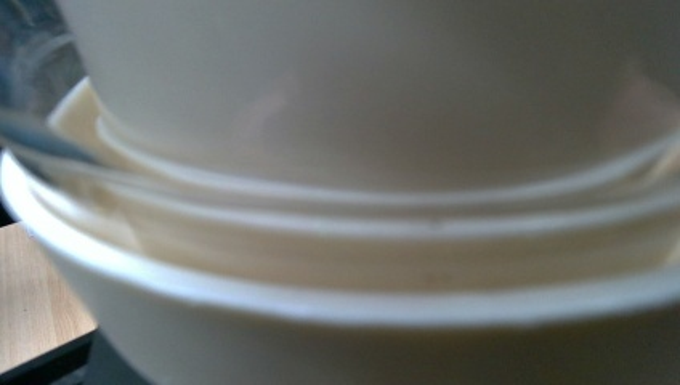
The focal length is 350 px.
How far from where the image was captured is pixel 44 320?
0.812 ft

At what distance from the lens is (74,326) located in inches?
9.51

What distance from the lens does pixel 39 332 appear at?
0.24 m

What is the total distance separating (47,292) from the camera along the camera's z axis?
0.27 m
